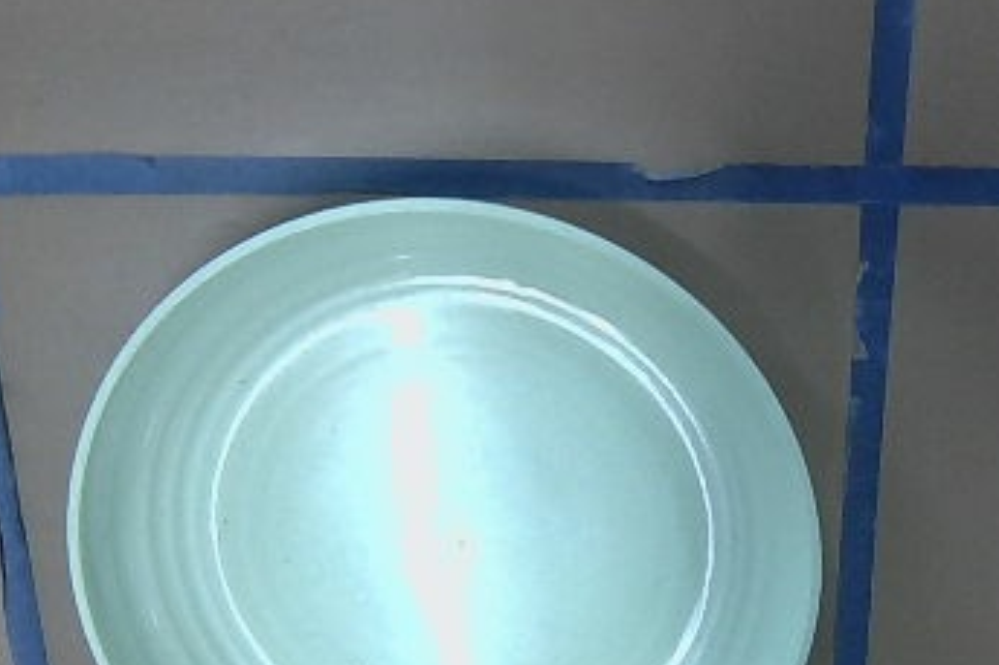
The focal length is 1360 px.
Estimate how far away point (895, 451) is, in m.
0.372
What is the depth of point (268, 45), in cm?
33.4
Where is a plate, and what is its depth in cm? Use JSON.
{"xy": [448, 521], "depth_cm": 37.3}
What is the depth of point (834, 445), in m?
0.371
